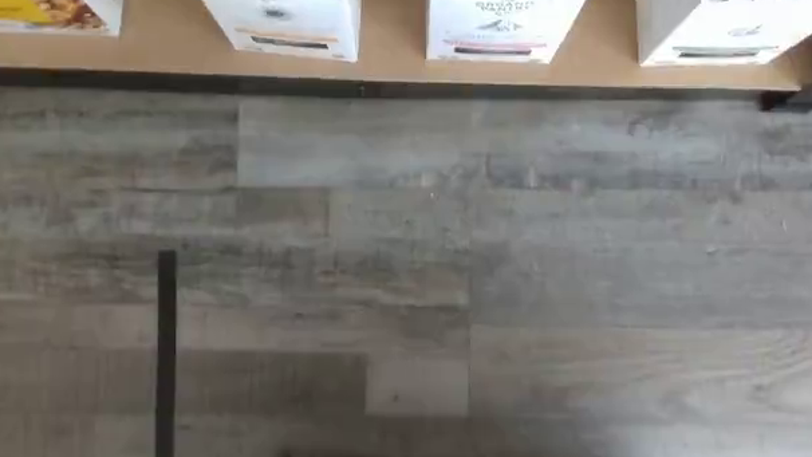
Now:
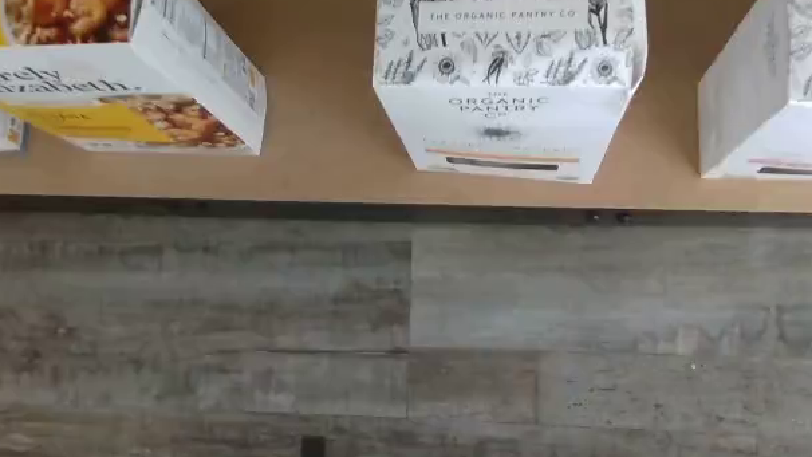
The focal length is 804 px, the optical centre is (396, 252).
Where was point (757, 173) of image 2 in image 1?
[456, 53]
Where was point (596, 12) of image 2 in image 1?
out of view
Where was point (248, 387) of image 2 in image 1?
[116, 217]
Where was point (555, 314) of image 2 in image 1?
[341, 161]
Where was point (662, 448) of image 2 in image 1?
[410, 250]
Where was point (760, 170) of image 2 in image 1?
[455, 50]
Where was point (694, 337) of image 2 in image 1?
[433, 176]
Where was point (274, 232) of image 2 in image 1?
[133, 102]
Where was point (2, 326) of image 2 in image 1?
out of view
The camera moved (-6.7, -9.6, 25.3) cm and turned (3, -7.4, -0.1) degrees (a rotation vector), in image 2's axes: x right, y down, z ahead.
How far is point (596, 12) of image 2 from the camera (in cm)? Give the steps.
Match in image 1: out of view, so can't triangulate
Depth by eye ≈ 36.1 cm
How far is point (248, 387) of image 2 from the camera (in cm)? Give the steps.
Match in image 1: (116, 217)
Lens distortion: small
Without the rotation = (116, 217) rotated by (-3, 7.4, 0.1) degrees = (228, 259)
Parallax in y = 259 − 387 = -128 px
Pixels from centre = 259 − 252 = 7 px
Depth = (focal length × move down − pixels from centre × move ahead) ÷ parallax = (804 × (-9.6) − 7 × 25.3) ÷ (-128) = (-7718.4 − 177.1) ÷ (-128) = -7895.5 ÷ (-128) = 61.7 cm
